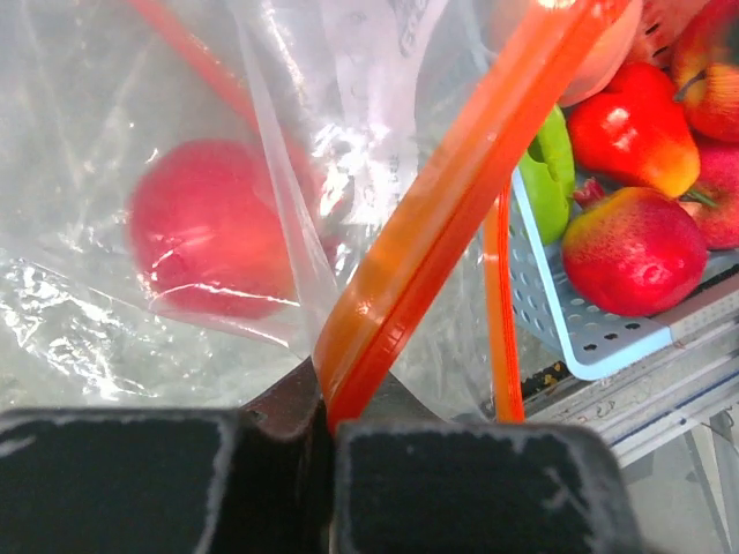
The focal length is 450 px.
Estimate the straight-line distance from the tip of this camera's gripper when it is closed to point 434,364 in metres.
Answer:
0.175

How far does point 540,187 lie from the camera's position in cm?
24.9

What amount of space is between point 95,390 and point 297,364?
119 millimetres

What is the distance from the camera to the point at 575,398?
0.350 meters

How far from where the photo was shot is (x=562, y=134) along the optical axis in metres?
0.251

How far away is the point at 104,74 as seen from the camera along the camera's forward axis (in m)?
0.233

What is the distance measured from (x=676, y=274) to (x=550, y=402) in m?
0.153

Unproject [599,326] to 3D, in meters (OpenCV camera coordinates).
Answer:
(0.136, 0.027, 0.264)

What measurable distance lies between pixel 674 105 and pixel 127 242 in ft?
1.021

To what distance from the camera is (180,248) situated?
25.4cm

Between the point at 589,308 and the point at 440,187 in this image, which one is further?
the point at 589,308

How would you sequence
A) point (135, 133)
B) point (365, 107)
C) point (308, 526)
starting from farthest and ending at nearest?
1. point (365, 107)
2. point (135, 133)
3. point (308, 526)

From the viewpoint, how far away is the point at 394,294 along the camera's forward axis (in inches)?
2.94

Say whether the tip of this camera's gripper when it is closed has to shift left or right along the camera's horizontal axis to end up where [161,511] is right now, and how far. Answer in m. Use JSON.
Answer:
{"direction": "left", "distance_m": 0.016}

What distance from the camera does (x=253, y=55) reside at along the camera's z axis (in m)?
0.247

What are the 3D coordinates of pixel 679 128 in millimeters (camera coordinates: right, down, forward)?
(170, -83, 244)

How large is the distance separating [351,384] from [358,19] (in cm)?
24.1

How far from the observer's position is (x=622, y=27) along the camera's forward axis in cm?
21.7

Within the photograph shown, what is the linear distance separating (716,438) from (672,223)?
0.923m

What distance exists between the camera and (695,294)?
26.4 cm

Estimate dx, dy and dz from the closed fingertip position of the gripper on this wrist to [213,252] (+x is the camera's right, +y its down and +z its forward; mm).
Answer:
(-90, -35, 108)

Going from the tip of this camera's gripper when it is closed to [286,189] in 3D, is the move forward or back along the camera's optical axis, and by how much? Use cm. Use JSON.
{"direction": "forward", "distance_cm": 11.6}

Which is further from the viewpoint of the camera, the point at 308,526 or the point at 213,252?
the point at 213,252

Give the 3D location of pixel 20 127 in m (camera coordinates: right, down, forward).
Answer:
(-0.179, -0.078, 0.230)

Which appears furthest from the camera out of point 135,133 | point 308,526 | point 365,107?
point 365,107

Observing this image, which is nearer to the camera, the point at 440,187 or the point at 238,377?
the point at 440,187

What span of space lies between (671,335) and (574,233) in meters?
0.078
